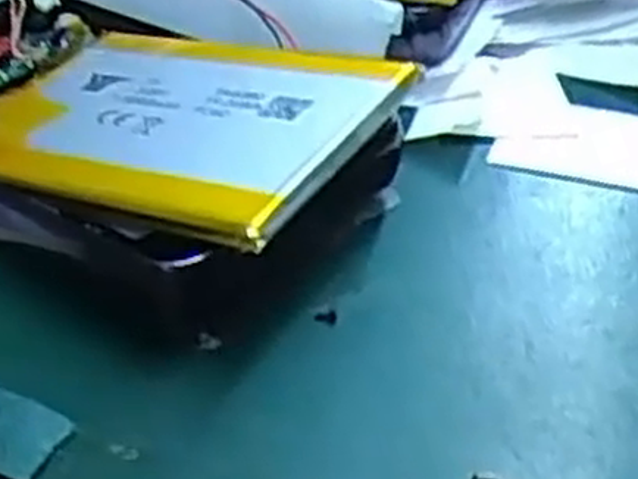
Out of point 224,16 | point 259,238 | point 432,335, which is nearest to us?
point 259,238

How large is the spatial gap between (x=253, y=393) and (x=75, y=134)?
0.066 m

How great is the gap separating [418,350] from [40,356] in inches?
2.49

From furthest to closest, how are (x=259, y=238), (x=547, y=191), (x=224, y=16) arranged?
(x=224, y=16), (x=547, y=191), (x=259, y=238)

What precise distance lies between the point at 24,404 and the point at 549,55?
0.167m

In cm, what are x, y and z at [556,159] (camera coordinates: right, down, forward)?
(5.0, -1.7, 24.7)

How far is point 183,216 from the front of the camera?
0.185 meters

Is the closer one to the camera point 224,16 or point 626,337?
point 626,337

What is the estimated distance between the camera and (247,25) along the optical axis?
10.10 inches

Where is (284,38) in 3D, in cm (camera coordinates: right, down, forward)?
(-0.8, -4.4, 25.3)

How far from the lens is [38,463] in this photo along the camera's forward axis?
164mm

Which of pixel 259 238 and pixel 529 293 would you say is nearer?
pixel 259 238

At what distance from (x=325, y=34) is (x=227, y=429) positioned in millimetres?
107

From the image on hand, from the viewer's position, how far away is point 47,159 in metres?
0.205

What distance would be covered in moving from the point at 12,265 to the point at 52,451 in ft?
0.153

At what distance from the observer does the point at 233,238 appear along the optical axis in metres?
0.178

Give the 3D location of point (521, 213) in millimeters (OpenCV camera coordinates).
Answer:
(40, -5, 228)

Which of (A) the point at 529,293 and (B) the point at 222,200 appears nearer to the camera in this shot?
(B) the point at 222,200

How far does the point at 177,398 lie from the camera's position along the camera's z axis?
0.586ft

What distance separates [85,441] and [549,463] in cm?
7.0

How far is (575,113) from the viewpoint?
0.849ft

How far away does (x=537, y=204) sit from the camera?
0.230m

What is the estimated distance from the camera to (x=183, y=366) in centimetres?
18.4
